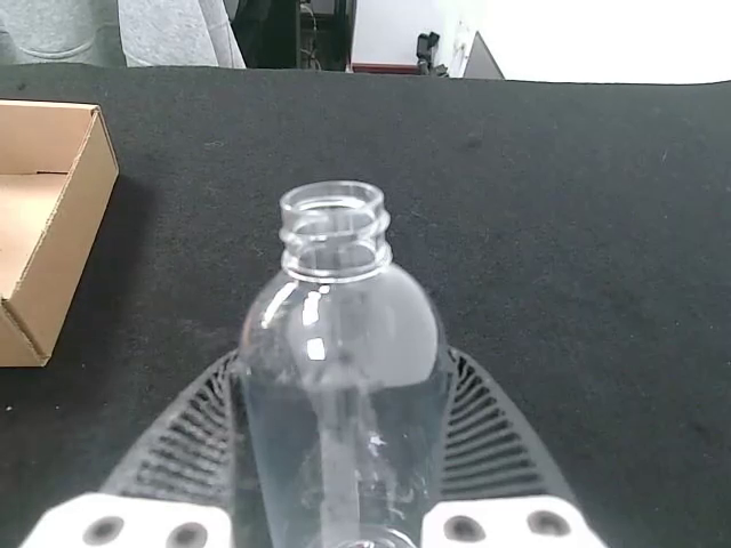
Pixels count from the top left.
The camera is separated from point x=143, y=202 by 0.330 m.
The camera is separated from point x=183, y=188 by 0.341 m.
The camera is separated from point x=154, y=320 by 0.273 m.
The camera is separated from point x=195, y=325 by 0.271 m.
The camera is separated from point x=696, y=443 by 0.245 m.
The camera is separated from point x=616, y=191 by 0.361 m.
